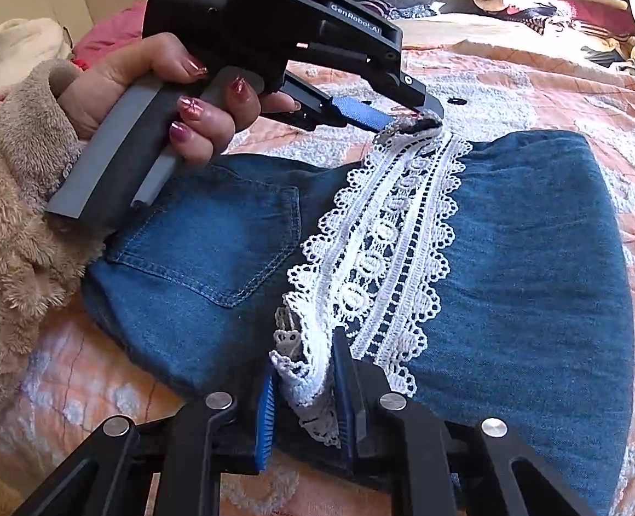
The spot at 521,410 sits 10.8 cm from the camera.
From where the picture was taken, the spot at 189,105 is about 13.6 cm away.
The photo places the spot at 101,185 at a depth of 12.5 cm.
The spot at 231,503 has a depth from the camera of 11.8 cm.
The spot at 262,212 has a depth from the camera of 20.8 cm.
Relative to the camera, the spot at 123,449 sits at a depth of 5.6 cm.
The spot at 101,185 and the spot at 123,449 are 11.6 cm apart.
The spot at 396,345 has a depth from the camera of 12.7 cm.
